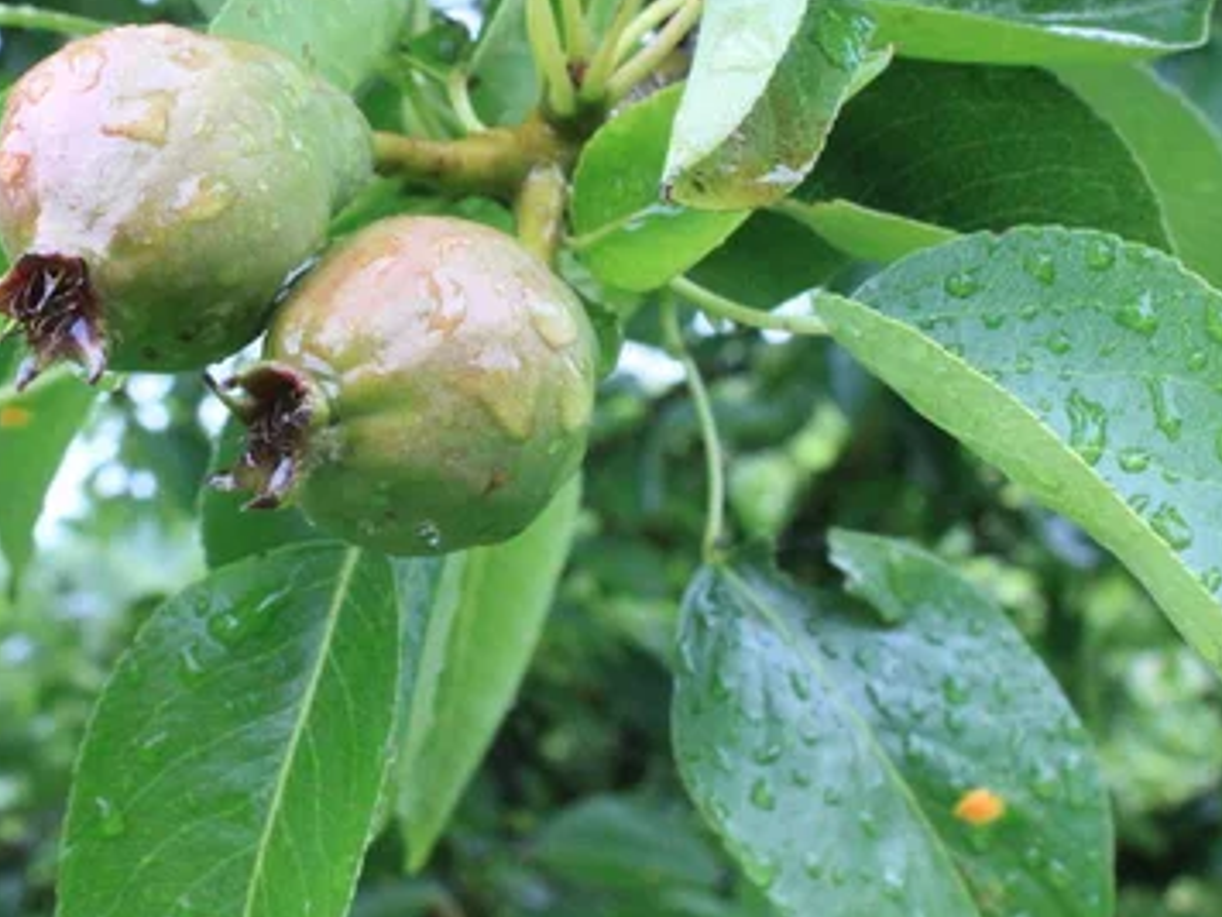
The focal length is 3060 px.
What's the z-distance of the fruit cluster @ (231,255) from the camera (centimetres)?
29.3 centimetres
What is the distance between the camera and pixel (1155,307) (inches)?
12.4 inches
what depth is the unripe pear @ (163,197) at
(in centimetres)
28.9 centimetres
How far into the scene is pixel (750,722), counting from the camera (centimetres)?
38.5 centimetres
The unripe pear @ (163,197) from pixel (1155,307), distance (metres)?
0.104 metres
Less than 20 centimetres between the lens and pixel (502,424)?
No
